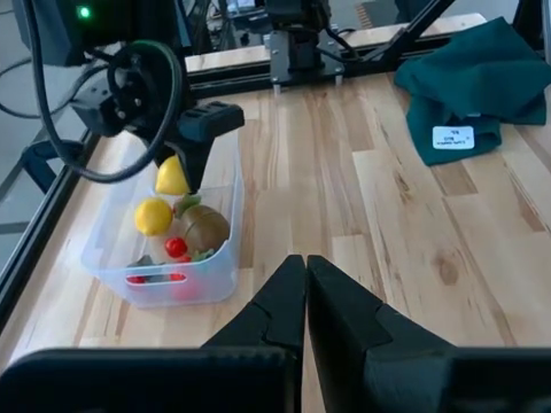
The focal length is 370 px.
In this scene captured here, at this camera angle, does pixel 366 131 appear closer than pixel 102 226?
No

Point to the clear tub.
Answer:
[223,258]

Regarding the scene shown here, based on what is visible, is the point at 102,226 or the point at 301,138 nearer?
the point at 102,226

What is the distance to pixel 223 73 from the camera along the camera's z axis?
711 millimetres

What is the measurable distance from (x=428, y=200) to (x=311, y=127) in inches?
8.57

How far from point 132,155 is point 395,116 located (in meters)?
0.417

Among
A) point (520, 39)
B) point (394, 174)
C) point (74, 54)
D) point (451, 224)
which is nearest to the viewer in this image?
point (74, 54)

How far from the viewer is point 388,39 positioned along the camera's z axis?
0.686 metres

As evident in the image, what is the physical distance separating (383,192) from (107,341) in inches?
13.89

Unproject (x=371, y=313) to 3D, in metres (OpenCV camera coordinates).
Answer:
(0.018, 0.020, 0.070)

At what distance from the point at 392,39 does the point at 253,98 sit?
257mm

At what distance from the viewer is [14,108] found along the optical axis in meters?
2.749

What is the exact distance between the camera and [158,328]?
376 mm

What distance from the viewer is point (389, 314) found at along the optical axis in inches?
2.73

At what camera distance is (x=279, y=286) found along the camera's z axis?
0.083 metres

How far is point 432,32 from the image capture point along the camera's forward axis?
693mm

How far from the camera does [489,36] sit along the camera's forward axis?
1.713ft

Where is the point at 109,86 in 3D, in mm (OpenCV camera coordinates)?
(-145, -105, 325)
